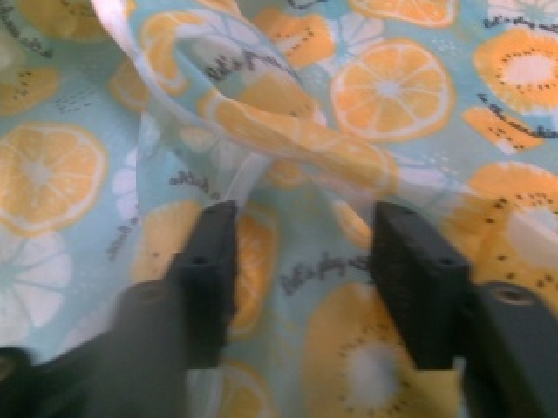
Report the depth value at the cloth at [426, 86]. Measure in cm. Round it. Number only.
16

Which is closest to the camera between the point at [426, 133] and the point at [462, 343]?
point at [462, 343]

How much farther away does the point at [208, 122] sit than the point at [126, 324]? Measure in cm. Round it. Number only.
5

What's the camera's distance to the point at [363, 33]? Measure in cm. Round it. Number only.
18

